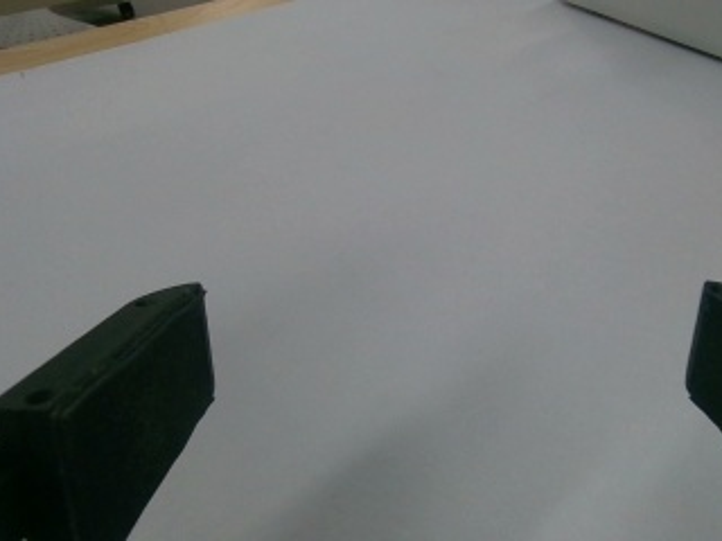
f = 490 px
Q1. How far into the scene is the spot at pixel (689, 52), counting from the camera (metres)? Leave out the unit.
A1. 0.324

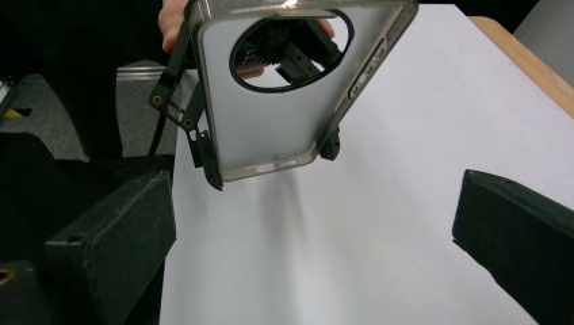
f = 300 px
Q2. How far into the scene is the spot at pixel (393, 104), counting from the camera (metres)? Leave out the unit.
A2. 0.375

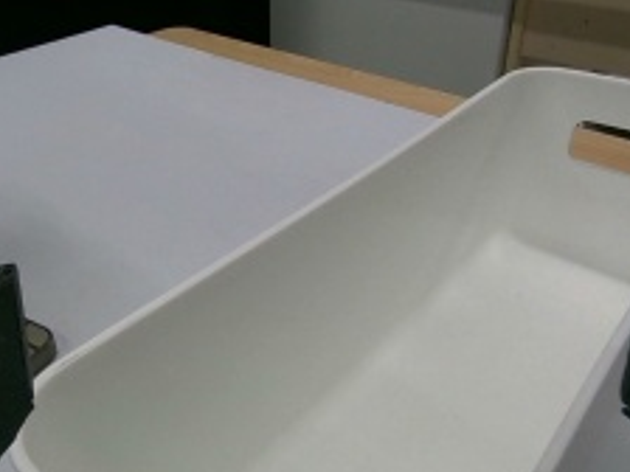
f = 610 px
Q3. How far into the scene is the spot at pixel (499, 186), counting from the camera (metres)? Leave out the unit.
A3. 0.314

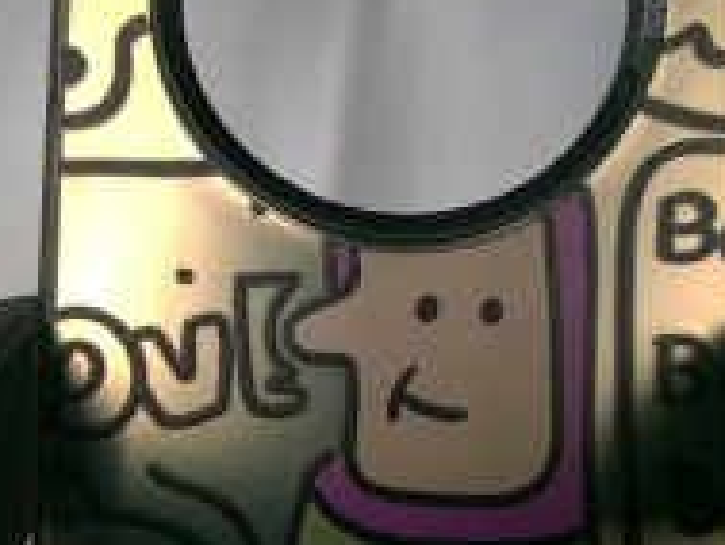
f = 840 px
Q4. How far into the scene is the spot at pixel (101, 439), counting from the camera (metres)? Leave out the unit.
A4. 0.081

